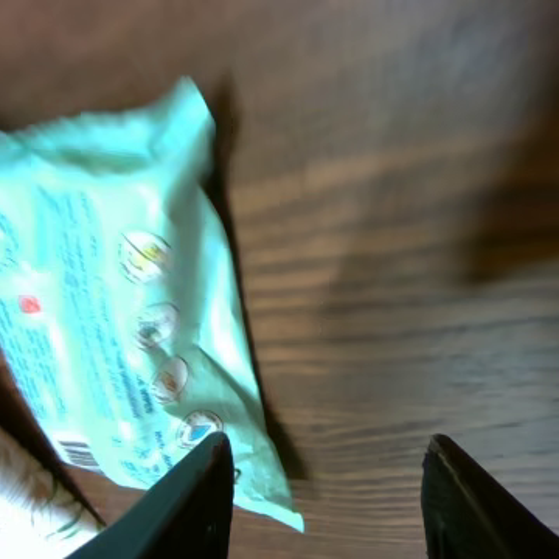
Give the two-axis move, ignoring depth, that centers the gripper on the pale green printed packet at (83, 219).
The offset is 52 mm left and 38 mm up.
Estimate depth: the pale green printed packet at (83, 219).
108 mm, roughly.
